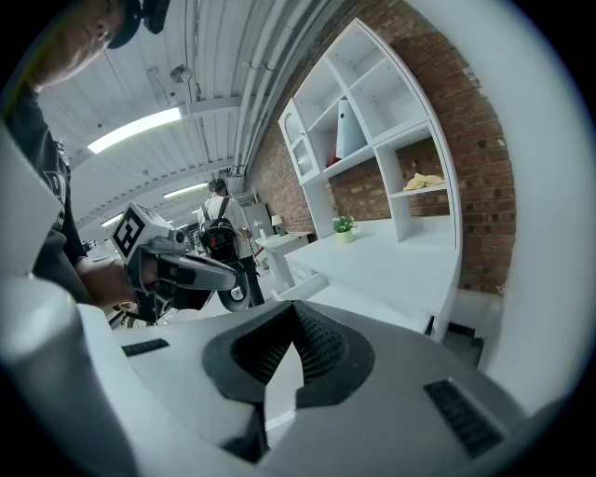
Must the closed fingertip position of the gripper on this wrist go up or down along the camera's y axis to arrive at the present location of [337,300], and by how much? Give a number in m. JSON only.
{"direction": "down", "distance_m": 0.260}

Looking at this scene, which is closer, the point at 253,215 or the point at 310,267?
the point at 310,267

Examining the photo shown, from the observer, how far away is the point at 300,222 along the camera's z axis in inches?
85.00

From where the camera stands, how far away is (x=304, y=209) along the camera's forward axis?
75.26 inches

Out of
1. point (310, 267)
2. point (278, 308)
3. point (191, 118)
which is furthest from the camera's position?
point (191, 118)

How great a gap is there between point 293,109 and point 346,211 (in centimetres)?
97.0

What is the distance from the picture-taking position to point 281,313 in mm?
93

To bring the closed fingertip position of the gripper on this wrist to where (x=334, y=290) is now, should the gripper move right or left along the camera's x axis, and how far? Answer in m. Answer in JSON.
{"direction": "right", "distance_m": 0.212}

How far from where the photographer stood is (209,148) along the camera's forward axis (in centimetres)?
253.1

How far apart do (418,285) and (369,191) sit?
828mm

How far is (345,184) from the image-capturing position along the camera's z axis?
3.824ft

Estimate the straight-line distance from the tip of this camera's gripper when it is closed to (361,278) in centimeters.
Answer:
49.5

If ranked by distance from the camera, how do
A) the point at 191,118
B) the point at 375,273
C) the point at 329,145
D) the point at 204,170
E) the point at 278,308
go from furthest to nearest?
the point at 204,170
the point at 191,118
the point at 329,145
the point at 375,273
the point at 278,308

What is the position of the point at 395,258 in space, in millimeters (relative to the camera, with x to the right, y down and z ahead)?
(430, 108, 527)

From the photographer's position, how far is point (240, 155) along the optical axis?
2.67 metres

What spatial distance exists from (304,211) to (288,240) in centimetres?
47.6

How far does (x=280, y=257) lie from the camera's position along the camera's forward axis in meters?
1.70

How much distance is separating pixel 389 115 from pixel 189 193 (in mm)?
5193

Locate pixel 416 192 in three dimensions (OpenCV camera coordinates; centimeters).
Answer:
(50.8, -17.2, 46.9)

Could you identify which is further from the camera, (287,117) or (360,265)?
(287,117)

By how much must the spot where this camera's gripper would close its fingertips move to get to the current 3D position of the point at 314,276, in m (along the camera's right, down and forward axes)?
(0.111, 0.181, 0.639)

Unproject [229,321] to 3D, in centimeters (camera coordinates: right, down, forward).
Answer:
(-3.6, 4.8, 6.5)

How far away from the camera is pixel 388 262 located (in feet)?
1.73

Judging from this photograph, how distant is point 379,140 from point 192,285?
2.614 ft

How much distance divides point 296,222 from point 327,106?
63.93 inches

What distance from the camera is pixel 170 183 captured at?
8.828 ft

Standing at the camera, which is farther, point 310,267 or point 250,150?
point 250,150
